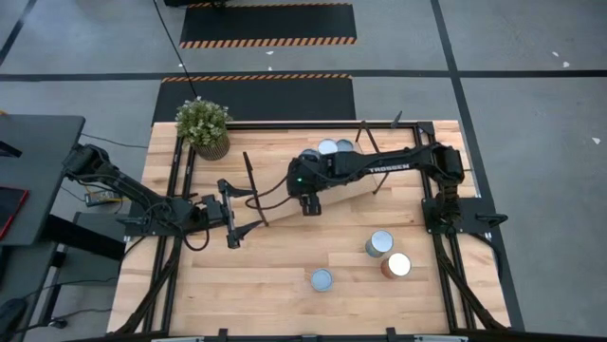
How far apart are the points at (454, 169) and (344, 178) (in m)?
0.250
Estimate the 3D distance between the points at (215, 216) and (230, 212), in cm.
7.9
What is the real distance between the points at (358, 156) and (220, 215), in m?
0.358
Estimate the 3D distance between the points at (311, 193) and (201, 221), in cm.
31.0
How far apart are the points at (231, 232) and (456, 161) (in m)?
0.567
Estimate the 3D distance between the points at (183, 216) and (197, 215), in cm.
7.2
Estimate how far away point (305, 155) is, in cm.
89.3
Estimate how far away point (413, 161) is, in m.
0.678
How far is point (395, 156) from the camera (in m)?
0.699
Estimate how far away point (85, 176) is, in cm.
71.4
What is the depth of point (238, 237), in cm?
75.1
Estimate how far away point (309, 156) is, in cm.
89.9
